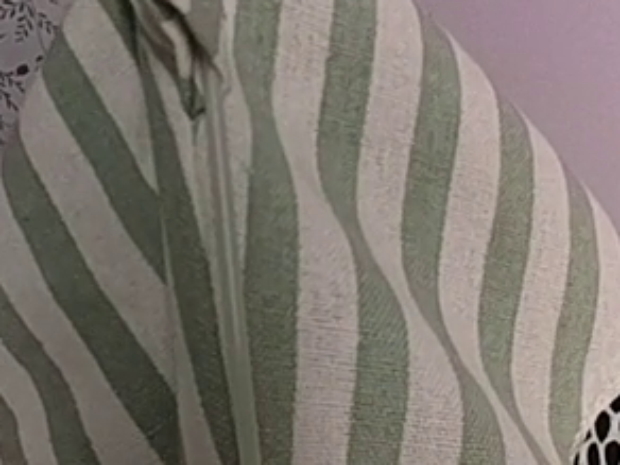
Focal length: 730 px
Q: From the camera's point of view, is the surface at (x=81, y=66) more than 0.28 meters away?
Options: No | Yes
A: No
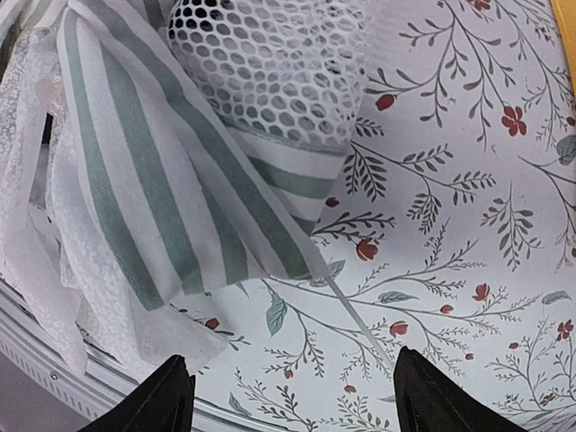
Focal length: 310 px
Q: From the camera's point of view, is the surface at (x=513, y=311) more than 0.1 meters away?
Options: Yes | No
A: Yes
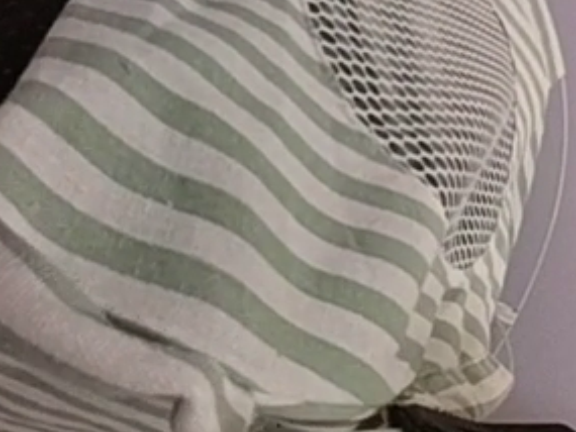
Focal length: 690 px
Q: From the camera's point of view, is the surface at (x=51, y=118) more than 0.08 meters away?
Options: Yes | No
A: Yes
